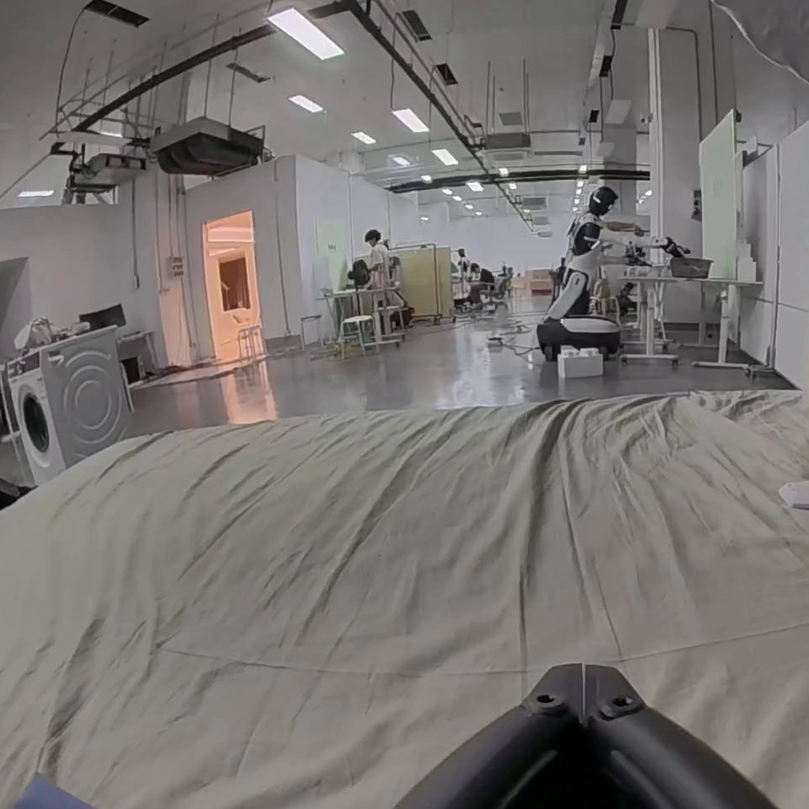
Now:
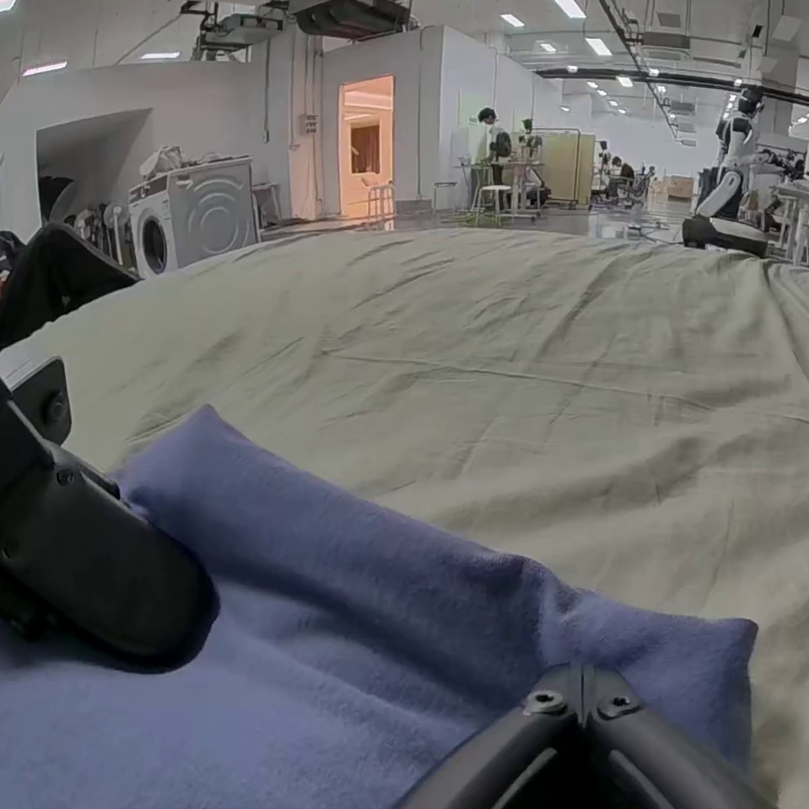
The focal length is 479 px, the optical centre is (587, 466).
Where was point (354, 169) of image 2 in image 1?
[226, 306]
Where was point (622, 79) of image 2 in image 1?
[472, 184]
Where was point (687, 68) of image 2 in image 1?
[532, 164]
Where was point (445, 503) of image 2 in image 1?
[226, 799]
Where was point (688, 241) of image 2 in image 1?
[540, 350]
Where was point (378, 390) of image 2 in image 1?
[192, 690]
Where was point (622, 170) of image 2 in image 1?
[482, 276]
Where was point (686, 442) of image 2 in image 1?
[381, 726]
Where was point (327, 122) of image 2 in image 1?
[194, 263]
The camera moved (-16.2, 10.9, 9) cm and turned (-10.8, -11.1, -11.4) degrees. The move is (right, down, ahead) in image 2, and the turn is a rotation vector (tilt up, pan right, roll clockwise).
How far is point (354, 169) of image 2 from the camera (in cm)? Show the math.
Same point in image 1: (226, 306)
Lens distortion: too large to triangulate
Depth ≈ 575.4 cm
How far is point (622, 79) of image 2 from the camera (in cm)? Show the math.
Same point in image 1: (472, 184)
Lens distortion: too large to triangulate
Depth ≈ 551.8 cm
